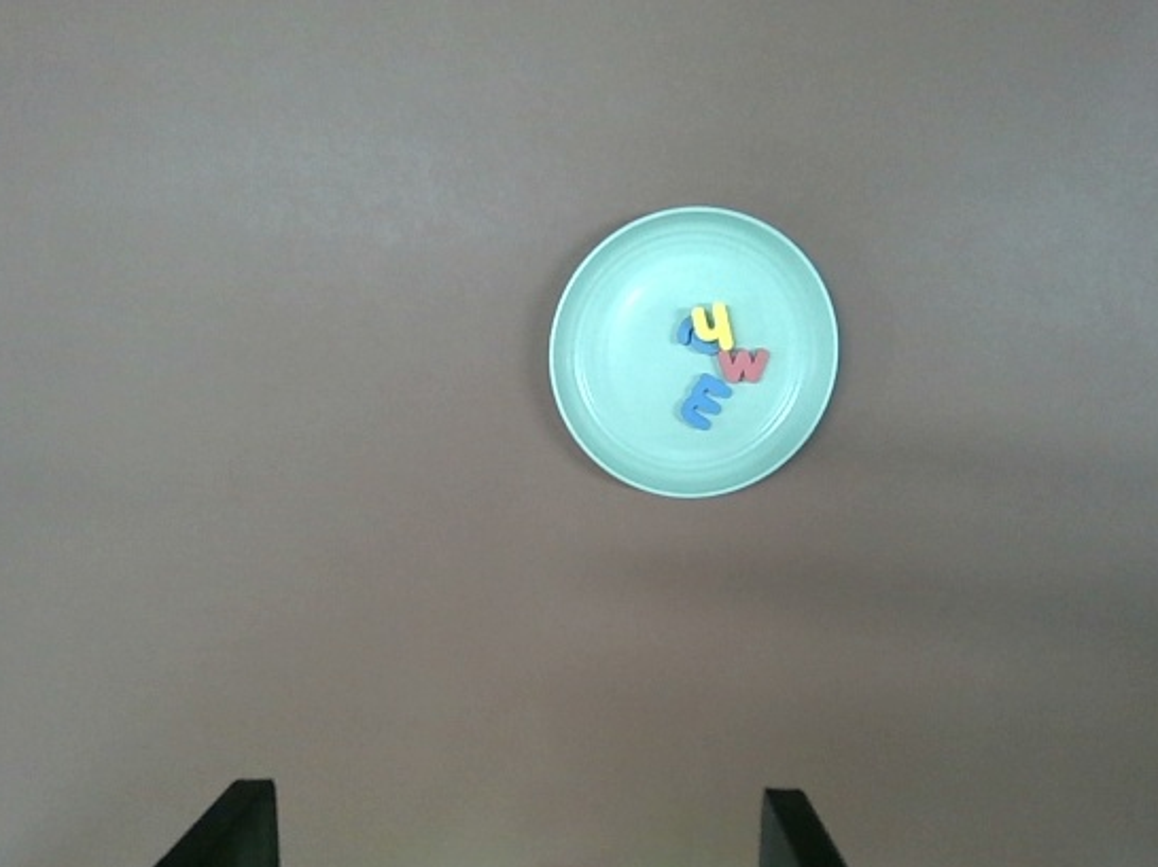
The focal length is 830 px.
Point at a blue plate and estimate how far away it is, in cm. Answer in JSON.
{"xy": [624, 369], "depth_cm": 59.6}
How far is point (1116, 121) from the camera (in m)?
0.540
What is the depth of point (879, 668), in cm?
65.0
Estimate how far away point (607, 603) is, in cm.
64.7
